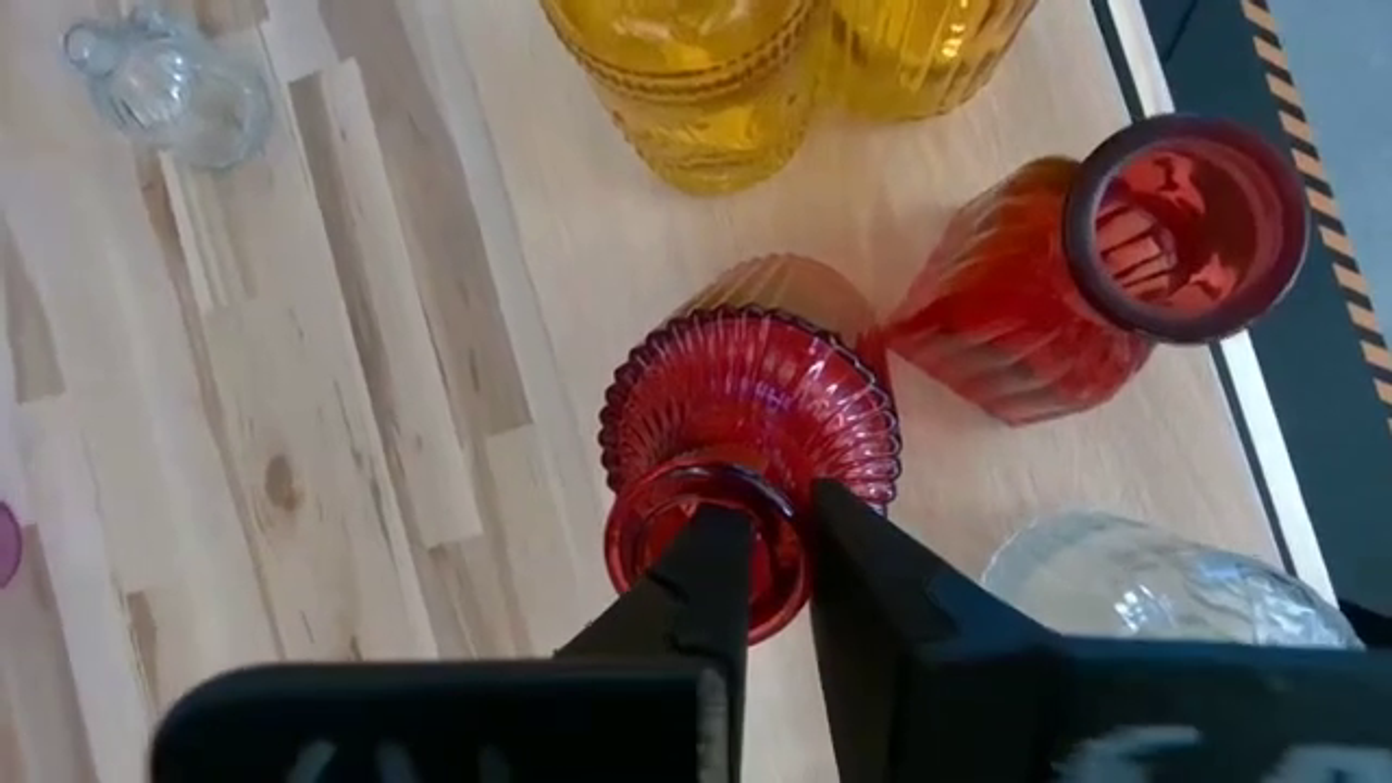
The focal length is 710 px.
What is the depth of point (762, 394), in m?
0.11
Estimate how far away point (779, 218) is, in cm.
22.8
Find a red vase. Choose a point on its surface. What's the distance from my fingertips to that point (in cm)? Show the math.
Where the fingertips would meet: at (778, 514), depth ~ 10.9 cm
Red vase: at (1123, 251), depth ~ 13.1 cm
Ahead = object depth - fingertip depth = 13.1 - 10.9 = 2.2 cm
Right of the fingertips ~ 6.6 cm
Down from the fingertips ~ -4.5 cm
Distance = sqrt(ahead**2 + right**2 + down**2) = sqrt(2.2**2 + 6.6**2 + (-4.5)**2) = 8.3 cm
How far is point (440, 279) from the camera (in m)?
0.39
